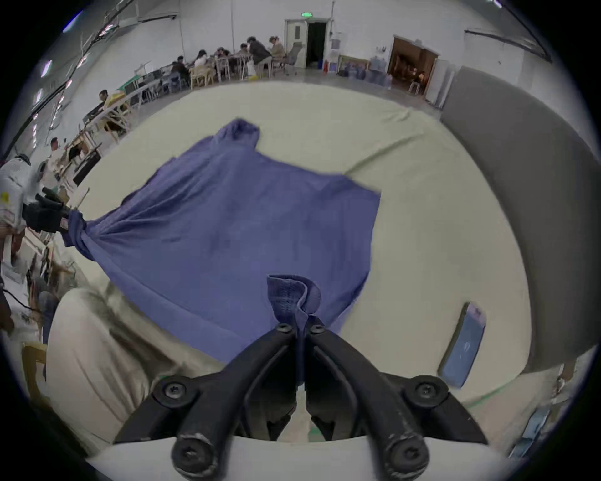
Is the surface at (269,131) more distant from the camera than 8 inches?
yes
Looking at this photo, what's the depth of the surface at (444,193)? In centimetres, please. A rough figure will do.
36 centimetres
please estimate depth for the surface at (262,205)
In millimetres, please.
309 millimetres
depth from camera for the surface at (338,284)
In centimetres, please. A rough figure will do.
24 centimetres
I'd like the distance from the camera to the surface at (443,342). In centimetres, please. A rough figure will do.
19 centimetres
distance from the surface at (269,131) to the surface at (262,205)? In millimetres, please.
307 millimetres
